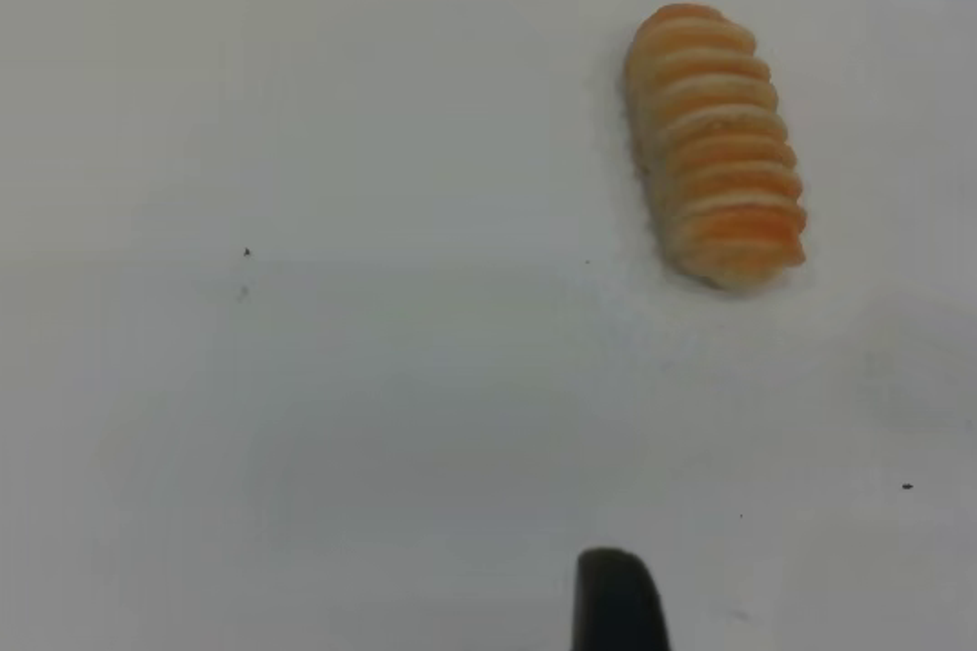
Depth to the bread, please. 480 millimeters
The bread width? 66 millimeters
